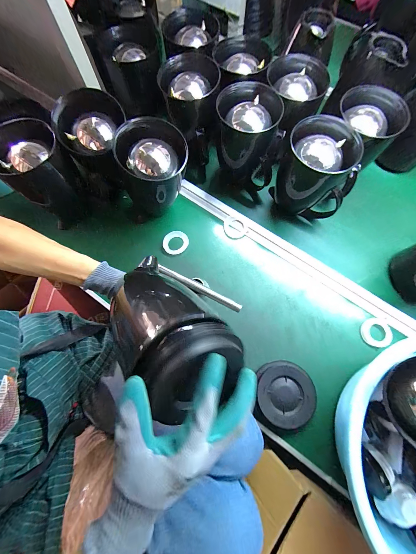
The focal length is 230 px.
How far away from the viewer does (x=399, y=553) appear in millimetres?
348

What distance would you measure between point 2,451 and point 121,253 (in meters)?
0.482

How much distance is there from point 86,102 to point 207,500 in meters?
0.712

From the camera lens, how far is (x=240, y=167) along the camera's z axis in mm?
576

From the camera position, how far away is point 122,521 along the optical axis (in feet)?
0.639

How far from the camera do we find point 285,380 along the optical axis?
0.448 m

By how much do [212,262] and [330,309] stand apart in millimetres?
288

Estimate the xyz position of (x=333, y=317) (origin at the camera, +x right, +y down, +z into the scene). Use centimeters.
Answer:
(27.8, 9.0, 50.5)

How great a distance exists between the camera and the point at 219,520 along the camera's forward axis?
12.04 inches

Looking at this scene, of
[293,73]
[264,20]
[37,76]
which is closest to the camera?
[293,73]

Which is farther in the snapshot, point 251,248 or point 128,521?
point 251,248

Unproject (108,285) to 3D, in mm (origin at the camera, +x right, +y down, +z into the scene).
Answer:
(-168, 14, 382)

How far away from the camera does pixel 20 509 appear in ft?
1.057

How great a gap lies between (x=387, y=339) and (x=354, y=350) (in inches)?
3.04

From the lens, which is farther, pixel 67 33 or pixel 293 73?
pixel 293 73

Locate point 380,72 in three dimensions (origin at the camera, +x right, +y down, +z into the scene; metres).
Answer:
(0.377, -0.448, 0.494)

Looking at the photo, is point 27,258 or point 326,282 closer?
point 27,258

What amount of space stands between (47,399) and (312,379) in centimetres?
46.2

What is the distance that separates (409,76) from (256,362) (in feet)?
2.842

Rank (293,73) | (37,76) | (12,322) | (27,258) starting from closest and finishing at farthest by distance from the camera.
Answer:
(12,322), (27,258), (293,73), (37,76)

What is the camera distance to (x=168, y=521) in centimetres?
30.0

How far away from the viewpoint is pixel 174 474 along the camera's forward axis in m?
0.194

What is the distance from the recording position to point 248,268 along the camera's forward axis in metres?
0.533
